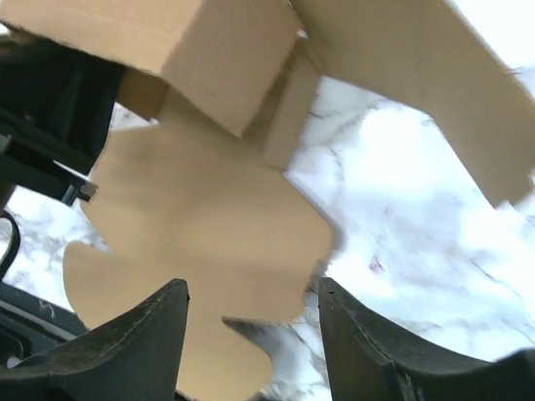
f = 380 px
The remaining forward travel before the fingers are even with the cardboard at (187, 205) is 0.115m.
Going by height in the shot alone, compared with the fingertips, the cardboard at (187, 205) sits higher.
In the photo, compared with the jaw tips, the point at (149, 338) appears lower.
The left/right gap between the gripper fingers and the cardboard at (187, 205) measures 0.050m left.
